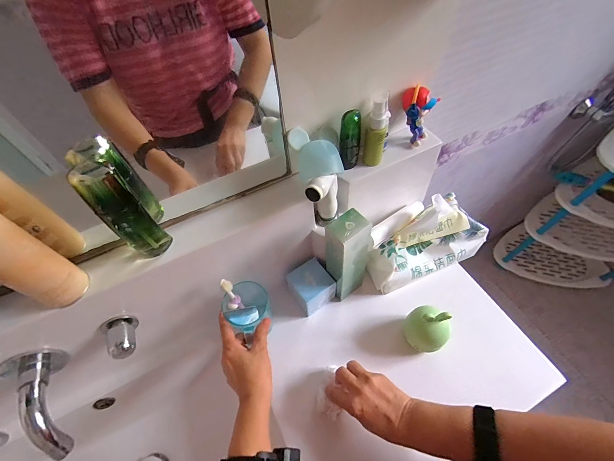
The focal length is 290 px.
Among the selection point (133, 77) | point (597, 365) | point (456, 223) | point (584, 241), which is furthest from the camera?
point (584, 241)

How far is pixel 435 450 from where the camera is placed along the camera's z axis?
0.34m

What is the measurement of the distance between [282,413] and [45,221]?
1.347 feet

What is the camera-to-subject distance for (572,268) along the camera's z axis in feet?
4.67

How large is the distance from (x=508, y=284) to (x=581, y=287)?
1.091ft

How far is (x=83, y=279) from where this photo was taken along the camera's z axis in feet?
1.19

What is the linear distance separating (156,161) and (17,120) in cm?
155.4

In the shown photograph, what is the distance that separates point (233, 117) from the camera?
2.375ft

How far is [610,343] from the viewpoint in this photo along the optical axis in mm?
1105

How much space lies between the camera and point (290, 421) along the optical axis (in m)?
0.44

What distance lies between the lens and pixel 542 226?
1.31 meters

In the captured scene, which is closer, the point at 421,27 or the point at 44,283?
the point at 44,283

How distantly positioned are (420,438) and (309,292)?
0.24 meters

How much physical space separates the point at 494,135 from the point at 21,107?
84.50 inches

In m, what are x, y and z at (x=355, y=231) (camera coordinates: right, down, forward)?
(0.066, 0.002, 0.398)

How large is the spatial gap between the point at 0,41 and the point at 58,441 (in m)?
1.97

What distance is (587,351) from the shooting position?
3.751ft

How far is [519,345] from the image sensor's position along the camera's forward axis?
1.667ft

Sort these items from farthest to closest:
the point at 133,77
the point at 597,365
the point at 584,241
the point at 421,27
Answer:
the point at 584,241, the point at 597,365, the point at 133,77, the point at 421,27

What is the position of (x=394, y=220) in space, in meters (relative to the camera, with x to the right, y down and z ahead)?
(0.150, -0.017, 0.508)

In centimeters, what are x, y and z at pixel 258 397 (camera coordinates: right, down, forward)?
(-6.1, 21.1, 37.3)

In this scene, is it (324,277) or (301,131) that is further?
(324,277)

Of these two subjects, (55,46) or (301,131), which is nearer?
(301,131)
